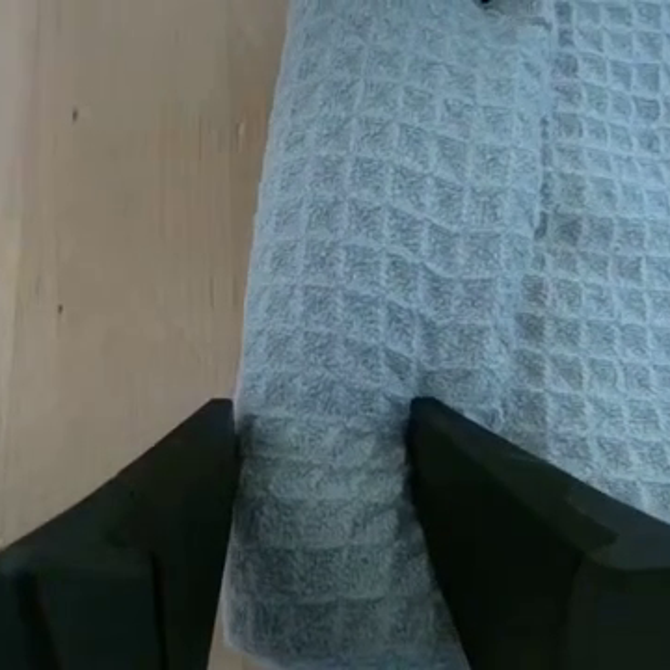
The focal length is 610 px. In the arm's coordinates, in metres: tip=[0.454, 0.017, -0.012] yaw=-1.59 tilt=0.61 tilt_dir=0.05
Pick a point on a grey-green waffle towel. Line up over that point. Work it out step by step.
Grey-green waffle towel: pixel (490, 270)
Where the gripper would land: (328, 438)
Gap right in the picture ≈ 0.032 m
Gap up in the picture ≈ 0.033 m
Picture right, in the arm's axes = (cos(yaw), sin(yaw)) = (cos(-1.59), sin(-1.59)) = (-0.019, -1.000)
Picture up, in the arm's axes = (-sin(yaw), cos(yaw)) = (1.000, -0.019)
Move = gap right · picture right + gap up · picture up = 0.032 · (-0.019, -1.000) + 0.033 · (1.000, -0.019) = (0.032, -0.033) m
New position = tip + move = (0.454, 0.017) + (0.032, -0.033) = (0.486, -0.016) m
Length of the move = √(0.032² + (-0.033)²) = 0.046 m
Lined up before the move (within 0.02 m)? 0.046 ≥ 0.02, so no
